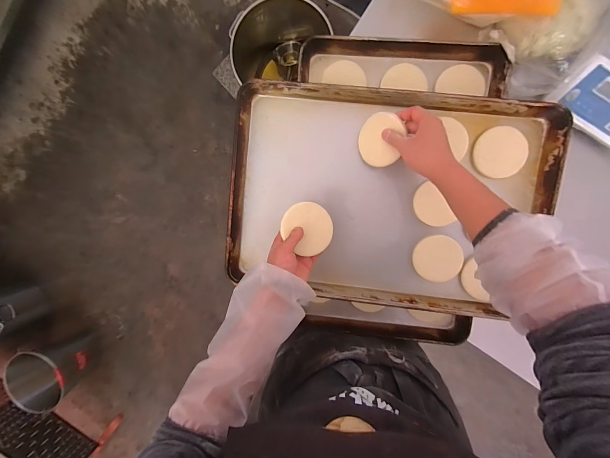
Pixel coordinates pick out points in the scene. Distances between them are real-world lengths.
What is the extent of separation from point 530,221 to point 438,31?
49.2cm

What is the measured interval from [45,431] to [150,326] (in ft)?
2.44

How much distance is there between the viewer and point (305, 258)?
54.8cm

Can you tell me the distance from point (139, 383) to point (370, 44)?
2024 mm

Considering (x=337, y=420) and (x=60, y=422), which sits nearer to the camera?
(x=337, y=420)

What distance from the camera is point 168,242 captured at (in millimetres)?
1594

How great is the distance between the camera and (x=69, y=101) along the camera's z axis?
1578mm

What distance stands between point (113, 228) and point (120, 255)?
15.4 centimetres

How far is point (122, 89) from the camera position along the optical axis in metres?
1.50

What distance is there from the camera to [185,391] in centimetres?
43.0

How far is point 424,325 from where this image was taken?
657mm

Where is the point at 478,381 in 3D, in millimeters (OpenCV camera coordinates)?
(913, 804, 1567)

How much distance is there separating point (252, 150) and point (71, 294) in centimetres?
180.4

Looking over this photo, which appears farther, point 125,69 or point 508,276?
point 125,69

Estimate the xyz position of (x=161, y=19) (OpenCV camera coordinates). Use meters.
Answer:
(-0.692, -1.011, 1.439)

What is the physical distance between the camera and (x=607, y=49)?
1.642ft

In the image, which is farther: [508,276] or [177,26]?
[177,26]

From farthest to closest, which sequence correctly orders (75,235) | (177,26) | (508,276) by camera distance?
(75,235), (177,26), (508,276)

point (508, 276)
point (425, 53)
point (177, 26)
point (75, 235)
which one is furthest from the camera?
point (75, 235)

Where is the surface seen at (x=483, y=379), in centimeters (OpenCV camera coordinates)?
(92.7, 78.5, 154.8)

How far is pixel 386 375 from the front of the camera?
0.46 m

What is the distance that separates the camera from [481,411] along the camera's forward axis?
1.54 metres

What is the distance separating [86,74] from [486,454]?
2.77m
